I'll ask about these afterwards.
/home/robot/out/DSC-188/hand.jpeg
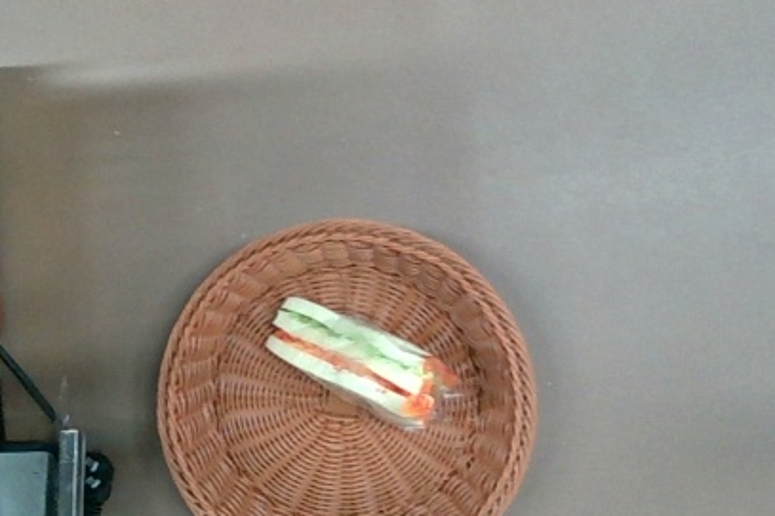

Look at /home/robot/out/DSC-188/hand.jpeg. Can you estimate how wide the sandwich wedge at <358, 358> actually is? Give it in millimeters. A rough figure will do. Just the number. 49
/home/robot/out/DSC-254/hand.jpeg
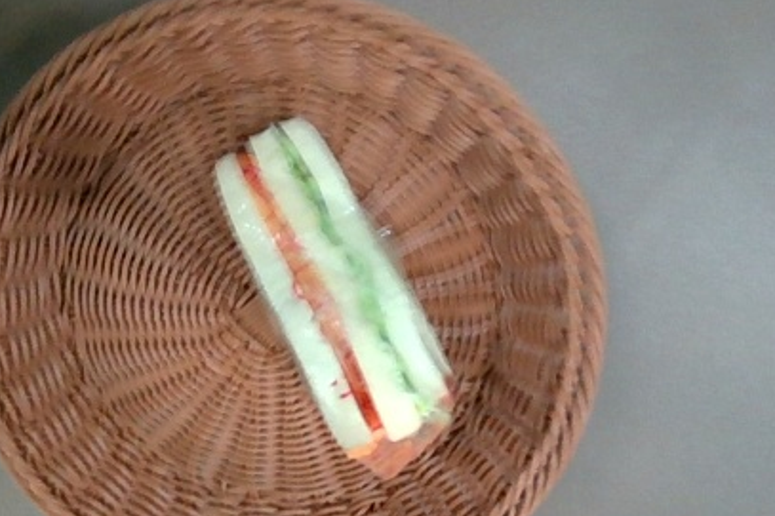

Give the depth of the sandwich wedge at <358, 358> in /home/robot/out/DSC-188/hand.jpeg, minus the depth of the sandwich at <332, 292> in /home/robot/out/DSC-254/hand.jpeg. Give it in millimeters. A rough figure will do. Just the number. 248
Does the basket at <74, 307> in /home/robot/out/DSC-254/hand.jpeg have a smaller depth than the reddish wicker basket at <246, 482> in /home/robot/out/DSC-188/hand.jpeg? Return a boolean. true
